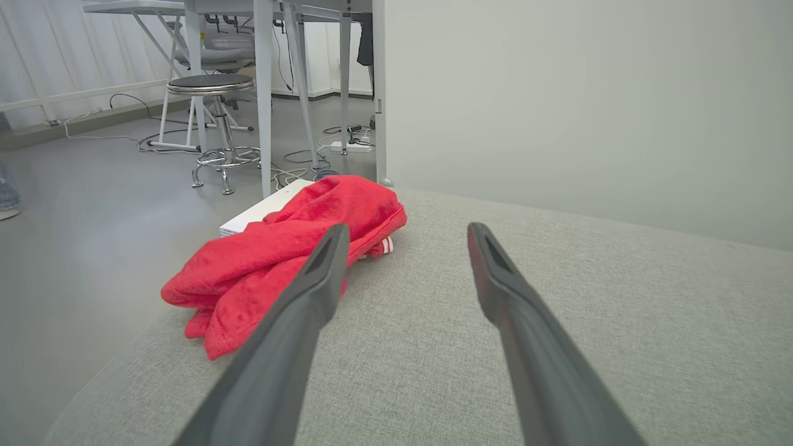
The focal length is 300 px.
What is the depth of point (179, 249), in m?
1.00
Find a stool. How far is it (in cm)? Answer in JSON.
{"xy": [223, 121], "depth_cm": 131.5}
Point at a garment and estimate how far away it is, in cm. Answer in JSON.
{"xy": [292, 248], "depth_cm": 27.3}
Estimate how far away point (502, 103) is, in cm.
64.3
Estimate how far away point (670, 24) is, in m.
0.48
